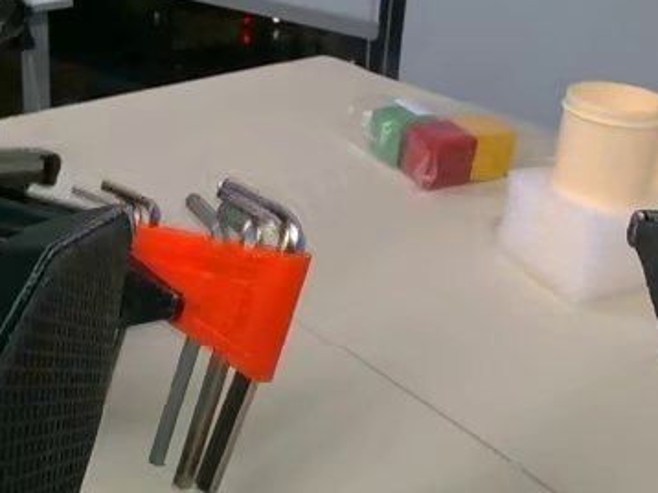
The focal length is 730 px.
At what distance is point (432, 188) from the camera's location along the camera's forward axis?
56.4 centimetres

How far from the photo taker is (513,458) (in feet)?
1.06

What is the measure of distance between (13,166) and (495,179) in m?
0.45

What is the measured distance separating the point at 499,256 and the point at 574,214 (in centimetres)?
6.6

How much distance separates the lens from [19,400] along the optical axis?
0.07 meters

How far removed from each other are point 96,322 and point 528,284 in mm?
405

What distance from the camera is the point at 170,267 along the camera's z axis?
0.15m

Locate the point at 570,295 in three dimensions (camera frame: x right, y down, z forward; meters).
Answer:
(0.146, 0.029, 0.450)

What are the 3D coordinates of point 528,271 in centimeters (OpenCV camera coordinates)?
(12.8, 1.5, 47.5)

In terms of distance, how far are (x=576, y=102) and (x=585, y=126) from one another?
15 mm

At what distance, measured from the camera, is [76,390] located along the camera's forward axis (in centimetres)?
8.0

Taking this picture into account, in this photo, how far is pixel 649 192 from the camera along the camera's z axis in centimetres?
44.6

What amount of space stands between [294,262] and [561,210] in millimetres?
330

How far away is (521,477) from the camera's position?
0.31m

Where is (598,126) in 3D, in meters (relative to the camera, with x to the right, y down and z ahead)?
(0.154, -0.070, 0.421)

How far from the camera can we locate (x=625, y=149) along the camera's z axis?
0.42 meters

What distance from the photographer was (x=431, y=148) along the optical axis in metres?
0.55
